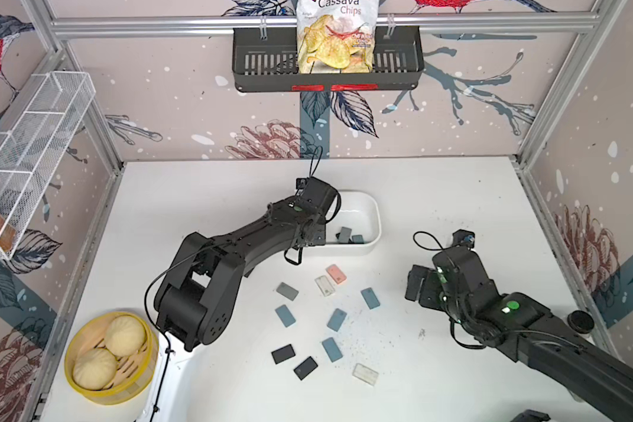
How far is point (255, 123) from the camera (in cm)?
119.4
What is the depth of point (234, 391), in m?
0.837
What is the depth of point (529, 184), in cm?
122.4
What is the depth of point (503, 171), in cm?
120.2
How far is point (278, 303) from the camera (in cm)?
95.1
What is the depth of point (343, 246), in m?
1.048
